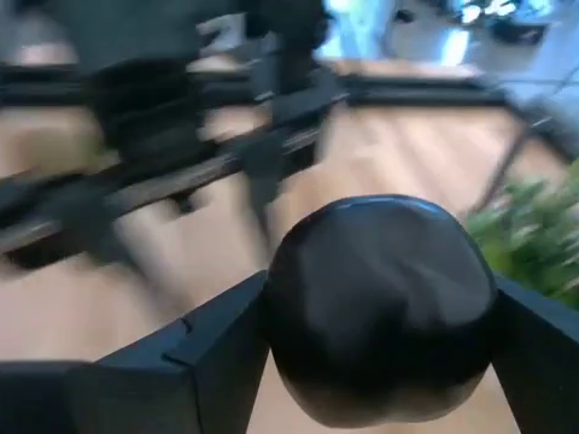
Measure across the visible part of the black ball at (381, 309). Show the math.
Real size ≈ 5.2 cm
Opposite edges: (265, 321), (496, 298)
Size in pixels = √((496 - 265)² + (321 - 298)²) = 232 px
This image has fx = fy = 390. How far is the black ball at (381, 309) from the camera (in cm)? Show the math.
Distance = focal length · real size / size in pixels = 390 · 5.2 / 232 = 8.7 cm
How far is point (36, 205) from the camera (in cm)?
16.6
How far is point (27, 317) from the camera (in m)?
0.275
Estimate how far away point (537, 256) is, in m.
0.213
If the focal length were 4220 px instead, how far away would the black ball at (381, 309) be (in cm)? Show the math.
Distance = focal length · real size / size in pixels = 4220 · 5.2 / 232 = 94.6 cm
